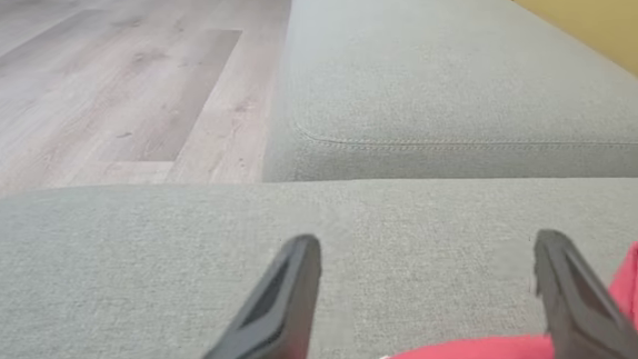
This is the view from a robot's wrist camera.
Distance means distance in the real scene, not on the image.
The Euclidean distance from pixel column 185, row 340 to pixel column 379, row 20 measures 0.783 meters.
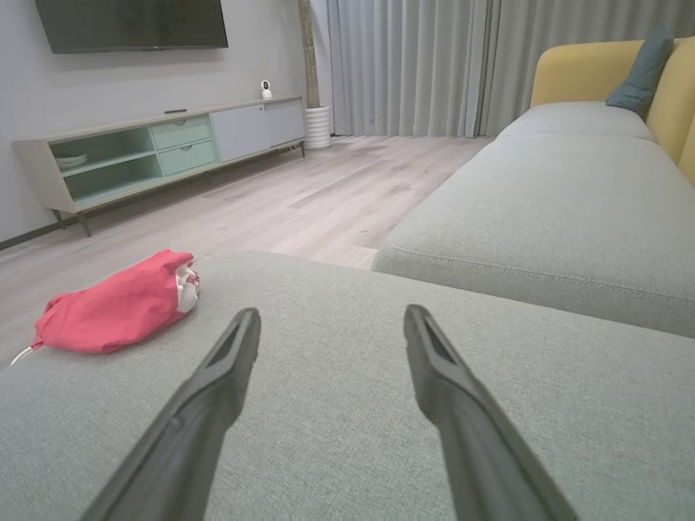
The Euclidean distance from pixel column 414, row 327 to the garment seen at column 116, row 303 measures 0.405 meters.
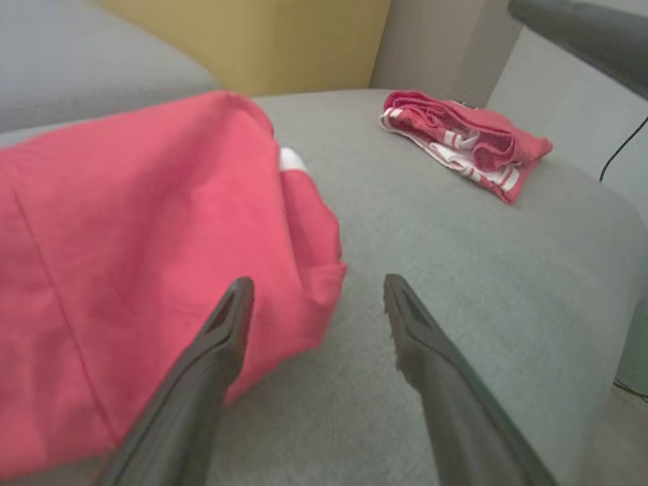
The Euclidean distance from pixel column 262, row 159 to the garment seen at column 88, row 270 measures 0.086 meters.
